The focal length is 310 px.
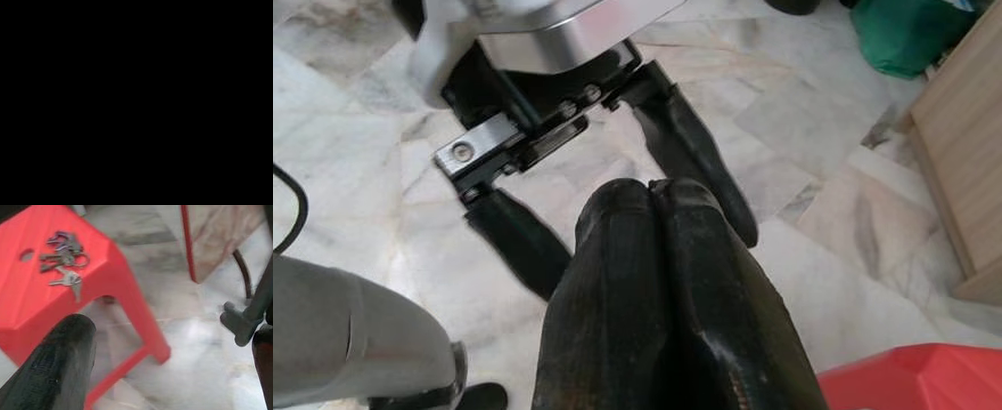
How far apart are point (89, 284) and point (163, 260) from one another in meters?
0.583

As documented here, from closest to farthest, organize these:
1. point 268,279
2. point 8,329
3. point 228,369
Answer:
point 268,279 → point 8,329 → point 228,369

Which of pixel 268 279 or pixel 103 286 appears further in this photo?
pixel 103 286

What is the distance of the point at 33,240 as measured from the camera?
59.8 cm

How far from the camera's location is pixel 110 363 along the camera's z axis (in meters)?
0.901

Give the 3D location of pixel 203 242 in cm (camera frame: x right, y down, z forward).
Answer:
(14.2, -13.7, 64.0)

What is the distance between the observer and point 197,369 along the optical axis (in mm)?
855

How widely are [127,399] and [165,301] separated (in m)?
0.335

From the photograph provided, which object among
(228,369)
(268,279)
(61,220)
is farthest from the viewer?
(228,369)

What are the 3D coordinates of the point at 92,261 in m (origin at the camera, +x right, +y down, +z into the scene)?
(-0.078, -0.079, 0.541)

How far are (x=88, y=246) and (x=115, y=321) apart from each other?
44.1 centimetres

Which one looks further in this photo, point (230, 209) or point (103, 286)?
point (230, 209)

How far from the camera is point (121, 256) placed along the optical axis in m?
0.575

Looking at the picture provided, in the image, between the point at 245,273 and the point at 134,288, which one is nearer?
the point at 134,288

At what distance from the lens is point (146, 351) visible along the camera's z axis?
786mm

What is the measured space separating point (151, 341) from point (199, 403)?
22.0 centimetres

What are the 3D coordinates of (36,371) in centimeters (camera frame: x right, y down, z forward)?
(-2.1, 1.4, 6.5)

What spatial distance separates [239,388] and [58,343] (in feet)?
2.664

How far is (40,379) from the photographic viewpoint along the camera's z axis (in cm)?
6.4

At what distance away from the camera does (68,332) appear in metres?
0.082

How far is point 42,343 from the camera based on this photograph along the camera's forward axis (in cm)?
7.7

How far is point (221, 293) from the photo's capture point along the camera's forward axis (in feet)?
3.203

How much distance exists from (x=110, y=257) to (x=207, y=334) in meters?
0.478
